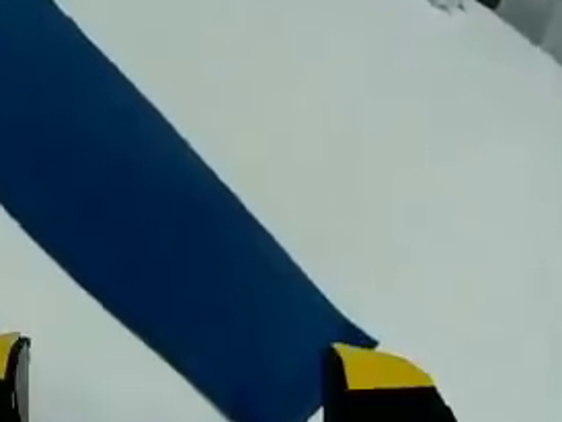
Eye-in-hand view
depth excess of the point at [470, 62] over the point at [17, 261]: 40.3 centimetres
the point at [284, 224] camera distance: 26.7 centimetres
the point at [249, 240] distance from lens: 24.7 centimetres
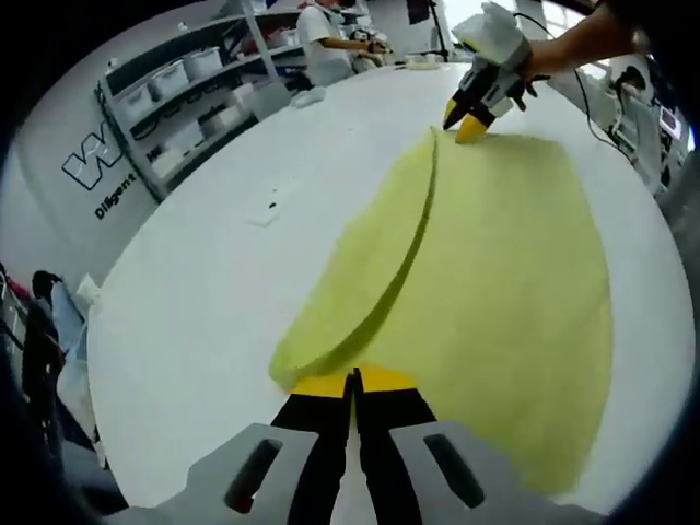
the point at [522, 291] camera distance: 12.2 centimetres
the point at [443, 168] distance from lens: 22.3 centimetres
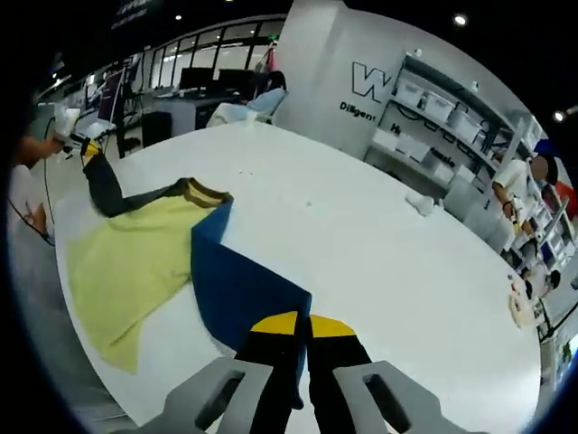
the point at [444, 275] camera distance: 43.5 centimetres
the point at [371, 270] distance from lens: 38.6 centimetres
